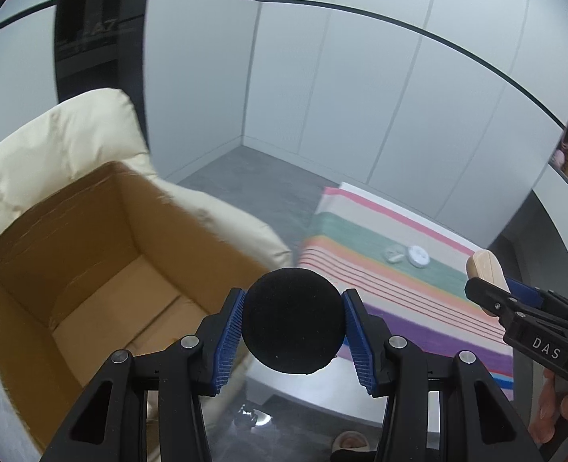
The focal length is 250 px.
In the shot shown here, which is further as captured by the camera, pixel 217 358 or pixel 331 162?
pixel 331 162

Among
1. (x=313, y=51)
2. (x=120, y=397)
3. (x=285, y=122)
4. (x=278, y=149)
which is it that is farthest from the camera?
(x=278, y=149)

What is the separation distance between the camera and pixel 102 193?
292mm

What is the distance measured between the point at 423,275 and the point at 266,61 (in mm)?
1360

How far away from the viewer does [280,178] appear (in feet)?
4.646

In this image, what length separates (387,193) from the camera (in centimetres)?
133.4

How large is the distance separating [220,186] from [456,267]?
1.150 meters

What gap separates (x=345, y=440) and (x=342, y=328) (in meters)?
0.753

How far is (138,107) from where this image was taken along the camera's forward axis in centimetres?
78.0

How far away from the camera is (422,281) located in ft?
1.471

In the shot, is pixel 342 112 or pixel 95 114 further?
pixel 342 112

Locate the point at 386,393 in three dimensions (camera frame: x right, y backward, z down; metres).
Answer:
(0.031, -0.059, 0.050)

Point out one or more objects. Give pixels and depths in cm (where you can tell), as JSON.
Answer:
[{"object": "cream armchair", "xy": [65, 138]}, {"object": "open cardboard box", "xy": [93, 242], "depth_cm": 31.6}, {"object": "black foam ball", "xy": [293, 321], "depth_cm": 10.0}]

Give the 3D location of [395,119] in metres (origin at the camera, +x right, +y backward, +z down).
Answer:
(0.564, -1.064, -0.569)

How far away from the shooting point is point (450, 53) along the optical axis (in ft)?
2.314

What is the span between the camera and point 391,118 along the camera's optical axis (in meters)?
1.071

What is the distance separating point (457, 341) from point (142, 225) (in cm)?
59.7

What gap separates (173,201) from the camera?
249mm
